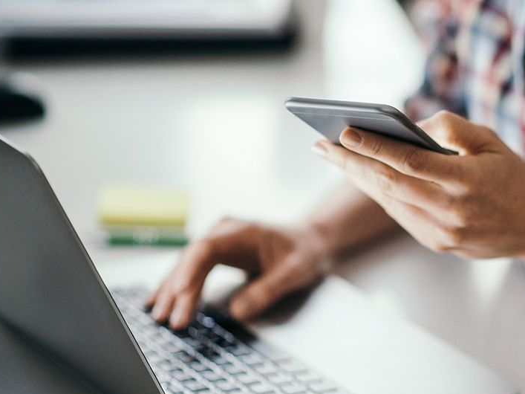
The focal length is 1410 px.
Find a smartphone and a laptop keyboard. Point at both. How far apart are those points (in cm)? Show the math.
Smartphone: pixel (362, 120), depth ≈ 99.3 cm
Laptop keyboard: pixel (224, 367), depth ≈ 107.3 cm
Offset in the image plane ≈ 21.2 cm
Depth offset = 107.3 - 99.3 = 8.0 cm
Straight-line distance = sqrt(offset in the image plane^2 + depth offset^2) = sqrt(21.2^2 + 8.0^2) = 22.7 cm
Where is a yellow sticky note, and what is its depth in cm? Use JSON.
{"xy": [142, 207], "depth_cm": 137.4}
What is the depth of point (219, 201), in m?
1.472
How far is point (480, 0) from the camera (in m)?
1.472
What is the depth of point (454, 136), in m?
1.078
